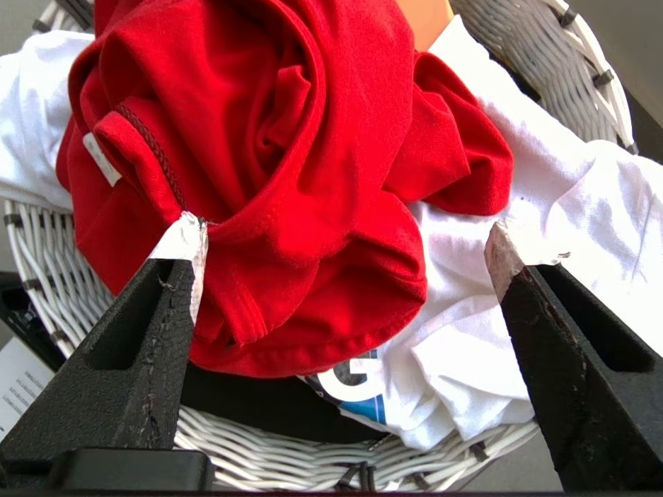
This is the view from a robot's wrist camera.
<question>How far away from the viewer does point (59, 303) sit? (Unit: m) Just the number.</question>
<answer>0.283</answer>
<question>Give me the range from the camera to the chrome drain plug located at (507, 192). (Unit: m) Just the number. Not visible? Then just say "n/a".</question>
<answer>n/a</answer>
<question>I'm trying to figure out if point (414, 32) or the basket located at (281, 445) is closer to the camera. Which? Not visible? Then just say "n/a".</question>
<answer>point (414, 32)</answer>
